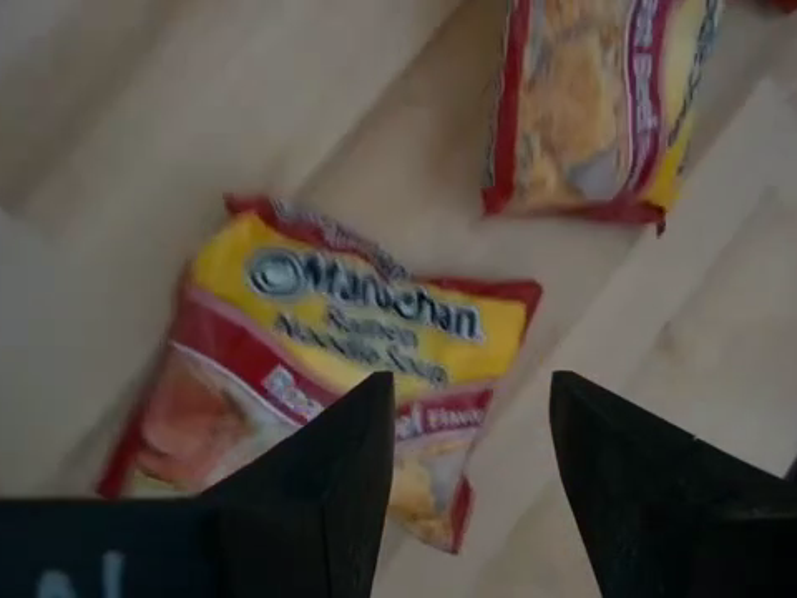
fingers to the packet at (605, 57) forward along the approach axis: 0.110 m
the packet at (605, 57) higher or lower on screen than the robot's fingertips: Higher
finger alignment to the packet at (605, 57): Right: 0.051 m, up: 0.072 m
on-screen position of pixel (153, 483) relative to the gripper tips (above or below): Below
